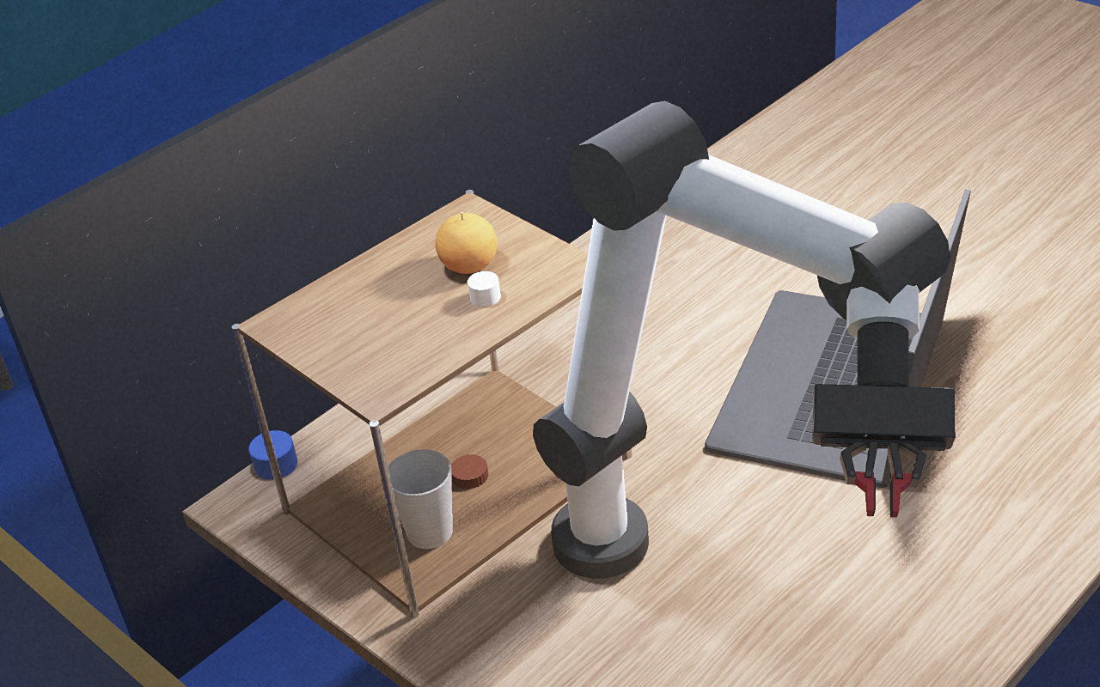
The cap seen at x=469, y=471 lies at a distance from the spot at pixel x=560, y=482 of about 0.12 metres.
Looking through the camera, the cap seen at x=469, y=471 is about 1.96 metres away.
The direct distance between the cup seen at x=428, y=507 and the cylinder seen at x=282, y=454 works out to 0.27 metres.
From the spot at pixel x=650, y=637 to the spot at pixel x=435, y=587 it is 0.27 metres.
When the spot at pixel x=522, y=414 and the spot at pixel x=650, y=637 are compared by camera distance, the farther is the spot at pixel x=522, y=414.
